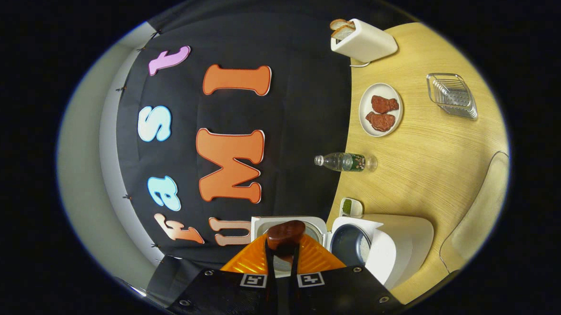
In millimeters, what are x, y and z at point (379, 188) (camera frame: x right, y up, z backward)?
(332, -112, -415)

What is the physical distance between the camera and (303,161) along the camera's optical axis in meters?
0.677

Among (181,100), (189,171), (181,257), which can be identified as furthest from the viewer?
(181,257)

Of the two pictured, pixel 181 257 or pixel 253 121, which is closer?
pixel 253 121

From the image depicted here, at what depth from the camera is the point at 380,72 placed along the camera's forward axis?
0.354 meters

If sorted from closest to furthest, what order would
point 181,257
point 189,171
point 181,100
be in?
1. point 181,100
2. point 189,171
3. point 181,257

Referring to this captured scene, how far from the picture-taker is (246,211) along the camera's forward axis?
709mm

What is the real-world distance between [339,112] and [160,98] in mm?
848

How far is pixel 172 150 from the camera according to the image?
22.20 inches

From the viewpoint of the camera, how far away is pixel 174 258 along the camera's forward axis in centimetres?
71.3

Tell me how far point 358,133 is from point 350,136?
58 millimetres

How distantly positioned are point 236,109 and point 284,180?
41.3cm

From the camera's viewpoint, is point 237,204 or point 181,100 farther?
point 237,204

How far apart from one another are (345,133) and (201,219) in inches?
35.71

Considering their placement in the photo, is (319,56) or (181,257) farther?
(181,257)

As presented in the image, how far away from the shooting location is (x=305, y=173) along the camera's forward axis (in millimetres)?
696

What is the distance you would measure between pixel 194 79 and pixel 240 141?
400 mm

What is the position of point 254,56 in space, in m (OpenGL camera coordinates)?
(-0.107, 0.496, -0.503)

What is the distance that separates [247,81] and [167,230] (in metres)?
1.100

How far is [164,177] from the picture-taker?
1.945ft

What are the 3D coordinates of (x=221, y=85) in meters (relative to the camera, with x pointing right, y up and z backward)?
(-0.244, 0.345, -0.527)

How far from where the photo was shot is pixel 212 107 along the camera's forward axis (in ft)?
1.798

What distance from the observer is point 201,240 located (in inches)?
28.72
